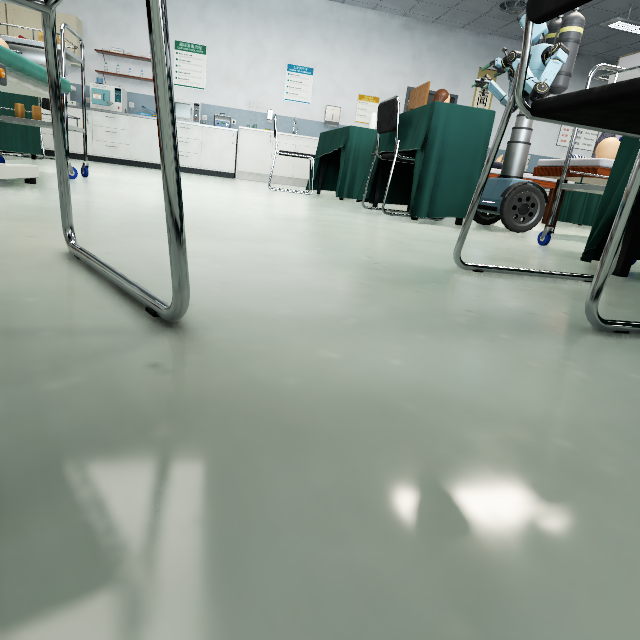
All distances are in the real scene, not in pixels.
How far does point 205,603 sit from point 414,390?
1.025ft

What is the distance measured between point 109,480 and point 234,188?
4567 mm

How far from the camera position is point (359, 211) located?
343.6 centimetres

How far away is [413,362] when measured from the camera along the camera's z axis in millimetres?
562

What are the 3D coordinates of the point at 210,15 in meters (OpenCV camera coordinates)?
(-1.939, -5.393, 8.061)

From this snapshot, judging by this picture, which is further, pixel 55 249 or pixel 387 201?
pixel 387 201

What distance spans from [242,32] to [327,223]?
781.0 centimetres

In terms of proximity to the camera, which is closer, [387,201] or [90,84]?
[387,201]

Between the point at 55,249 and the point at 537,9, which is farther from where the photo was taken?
the point at 537,9

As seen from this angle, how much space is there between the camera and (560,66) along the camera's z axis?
9.492 feet

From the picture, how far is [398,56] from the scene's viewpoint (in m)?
8.823

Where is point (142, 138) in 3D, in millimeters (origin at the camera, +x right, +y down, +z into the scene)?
(-3083, -3153, 7907)

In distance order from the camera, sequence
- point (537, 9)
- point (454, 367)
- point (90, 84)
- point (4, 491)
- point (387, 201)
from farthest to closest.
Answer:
point (90, 84) → point (387, 201) → point (537, 9) → point (454, 367) → point (4, 491)

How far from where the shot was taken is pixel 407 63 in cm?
889.2

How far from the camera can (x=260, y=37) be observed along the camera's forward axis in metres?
8.305

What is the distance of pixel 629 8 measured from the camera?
7.107 metres

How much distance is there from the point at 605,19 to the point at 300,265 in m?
9.491

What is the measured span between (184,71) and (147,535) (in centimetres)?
953.0

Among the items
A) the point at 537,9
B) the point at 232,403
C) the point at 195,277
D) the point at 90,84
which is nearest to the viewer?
the point at 232,403

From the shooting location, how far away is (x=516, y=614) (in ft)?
0.773

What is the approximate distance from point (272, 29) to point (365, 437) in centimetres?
962.4

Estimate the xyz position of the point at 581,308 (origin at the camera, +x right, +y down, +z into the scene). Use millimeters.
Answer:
(575, -25, 1000)

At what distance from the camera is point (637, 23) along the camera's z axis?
6902 millimetres
